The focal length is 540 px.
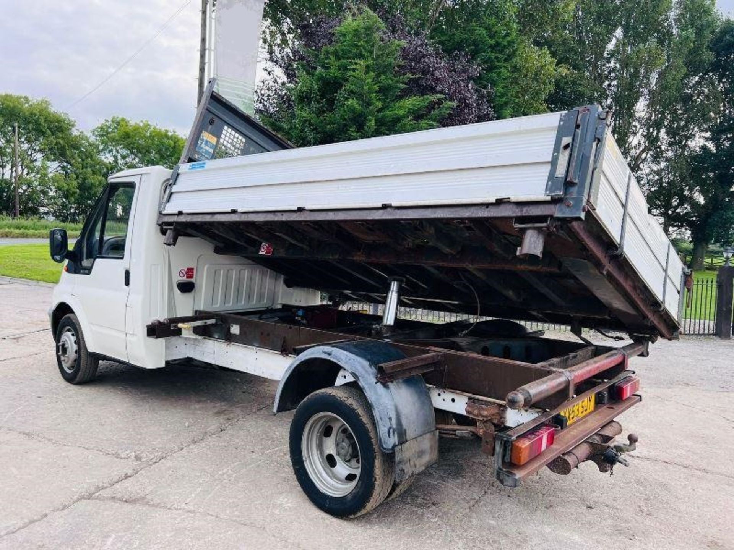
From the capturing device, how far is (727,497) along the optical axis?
3.90 meters

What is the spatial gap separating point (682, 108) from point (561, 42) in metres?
8.05

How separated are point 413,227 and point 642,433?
3.53 m

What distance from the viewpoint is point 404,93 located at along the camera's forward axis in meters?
12.6

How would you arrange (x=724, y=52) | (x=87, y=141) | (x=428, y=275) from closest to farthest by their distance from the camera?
(x=428, y=275)
(x=724, y=52)
(x=87, y=141)

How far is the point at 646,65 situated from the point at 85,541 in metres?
24.6

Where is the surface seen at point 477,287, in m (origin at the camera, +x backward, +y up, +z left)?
(-4.67, -0.11, -0.96)

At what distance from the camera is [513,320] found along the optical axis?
210 inches

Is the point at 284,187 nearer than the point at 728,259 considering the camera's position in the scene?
Yes

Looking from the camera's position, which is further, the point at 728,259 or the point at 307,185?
the point at 728,259

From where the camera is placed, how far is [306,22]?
14312 millimetres

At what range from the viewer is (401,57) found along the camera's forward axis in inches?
496

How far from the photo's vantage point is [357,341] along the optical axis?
3.81 meters

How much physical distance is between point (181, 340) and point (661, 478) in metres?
4.37

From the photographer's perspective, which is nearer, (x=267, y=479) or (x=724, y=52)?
(x=267, y=479)

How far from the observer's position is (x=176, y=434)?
4.70 metres

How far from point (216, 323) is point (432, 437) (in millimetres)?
2697

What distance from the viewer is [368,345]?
12.0 feet

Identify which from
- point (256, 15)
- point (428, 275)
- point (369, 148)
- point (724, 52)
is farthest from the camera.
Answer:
point (724, 52)

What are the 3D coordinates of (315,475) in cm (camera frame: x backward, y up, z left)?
(-353, -133, 34)

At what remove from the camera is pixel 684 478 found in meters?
4.20

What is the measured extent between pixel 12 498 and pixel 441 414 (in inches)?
113

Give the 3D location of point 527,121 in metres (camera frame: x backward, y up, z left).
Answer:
(-2.66, 0.76, -0.80)
